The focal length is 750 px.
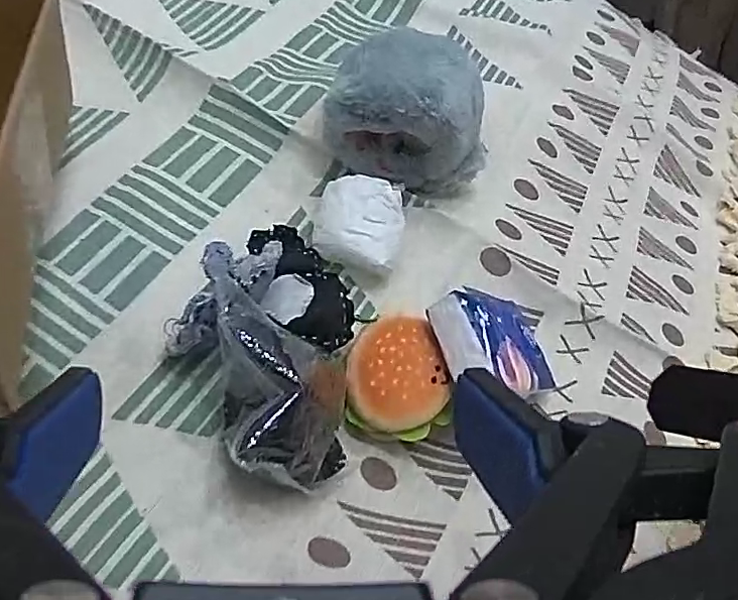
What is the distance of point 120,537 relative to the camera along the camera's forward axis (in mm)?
262

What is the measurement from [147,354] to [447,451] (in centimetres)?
14.2

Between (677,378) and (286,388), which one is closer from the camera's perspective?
(677,378)

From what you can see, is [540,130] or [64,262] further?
[540,130]

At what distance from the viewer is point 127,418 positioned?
296 millimetres

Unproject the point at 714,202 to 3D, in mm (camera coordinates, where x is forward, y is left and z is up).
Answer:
(535, -269, 68)

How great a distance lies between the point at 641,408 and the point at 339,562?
183 millimetres

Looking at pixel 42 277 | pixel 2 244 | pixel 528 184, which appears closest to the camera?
pixel 2 244

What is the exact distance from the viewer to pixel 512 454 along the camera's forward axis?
0.117 m

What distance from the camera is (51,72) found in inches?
12.05

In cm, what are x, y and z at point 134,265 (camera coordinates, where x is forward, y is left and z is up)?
(34.1, 11.0, 1.5)

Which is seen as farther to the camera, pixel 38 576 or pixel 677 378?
pixel 677 378

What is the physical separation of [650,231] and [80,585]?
0.480 metres

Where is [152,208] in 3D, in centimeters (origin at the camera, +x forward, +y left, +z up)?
(36.3, 10.8, 4.5)

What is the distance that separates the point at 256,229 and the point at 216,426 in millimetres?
112

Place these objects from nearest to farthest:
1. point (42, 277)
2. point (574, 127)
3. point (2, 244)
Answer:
1. point (2, 244)
2. point (42, 277)
3. point (574, 127)

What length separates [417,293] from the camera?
381 mm

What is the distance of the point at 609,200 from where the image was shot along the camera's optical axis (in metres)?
0.488

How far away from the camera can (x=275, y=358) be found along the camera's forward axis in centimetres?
28.1

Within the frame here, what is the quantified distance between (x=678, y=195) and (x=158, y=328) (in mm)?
391

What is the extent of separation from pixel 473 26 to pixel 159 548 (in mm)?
432

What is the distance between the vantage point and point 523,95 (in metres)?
0.509

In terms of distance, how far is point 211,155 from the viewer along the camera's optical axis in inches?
15.55
